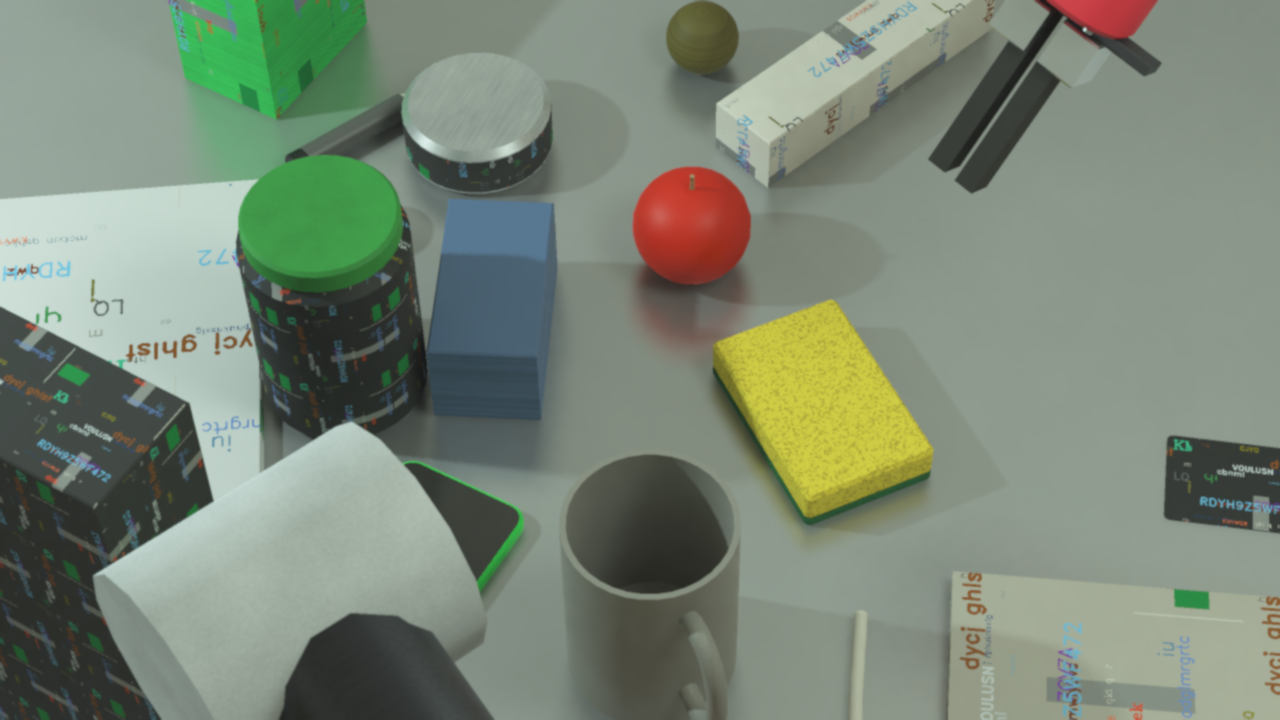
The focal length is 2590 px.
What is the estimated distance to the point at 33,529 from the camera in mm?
1046

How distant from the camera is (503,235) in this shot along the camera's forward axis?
1.38m

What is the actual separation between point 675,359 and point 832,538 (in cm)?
14.1

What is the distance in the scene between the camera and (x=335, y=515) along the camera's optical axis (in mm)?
626

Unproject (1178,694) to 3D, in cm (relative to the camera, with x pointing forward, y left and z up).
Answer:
(125.2, -26.1, -16.2)

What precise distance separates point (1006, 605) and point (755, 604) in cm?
12.5

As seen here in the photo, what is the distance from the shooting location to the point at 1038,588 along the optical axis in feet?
4.23

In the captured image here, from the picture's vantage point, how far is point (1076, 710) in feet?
4.09

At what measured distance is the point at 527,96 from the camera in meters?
1.47

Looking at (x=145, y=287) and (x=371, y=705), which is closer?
(x=371, y=705)

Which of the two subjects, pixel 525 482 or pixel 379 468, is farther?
pixel 525 482

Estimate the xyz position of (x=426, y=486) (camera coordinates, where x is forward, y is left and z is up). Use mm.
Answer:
(1335, 110, -65)

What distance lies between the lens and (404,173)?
58.26 inches

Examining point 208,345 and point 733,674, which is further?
point 208,345

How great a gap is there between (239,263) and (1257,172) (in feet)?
1.92

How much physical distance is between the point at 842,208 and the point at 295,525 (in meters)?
0.87

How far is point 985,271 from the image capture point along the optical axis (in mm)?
1430
